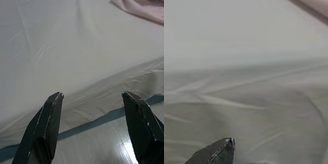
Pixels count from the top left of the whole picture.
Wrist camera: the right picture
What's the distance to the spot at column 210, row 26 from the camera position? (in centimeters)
About 42.0 cm.

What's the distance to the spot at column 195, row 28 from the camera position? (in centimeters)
About 42.1 cm.

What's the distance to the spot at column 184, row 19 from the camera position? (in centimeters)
About 42.9 cm.

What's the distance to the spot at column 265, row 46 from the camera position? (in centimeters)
About 40.2 cm.

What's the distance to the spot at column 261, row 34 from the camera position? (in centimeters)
About 41.1 cm.

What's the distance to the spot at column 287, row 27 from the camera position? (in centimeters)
About 41.4 cm.

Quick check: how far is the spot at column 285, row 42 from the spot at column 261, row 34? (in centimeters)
Somewhere around 3.1 cm.

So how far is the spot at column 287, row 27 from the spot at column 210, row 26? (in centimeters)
Best guess: 9.2 cm.

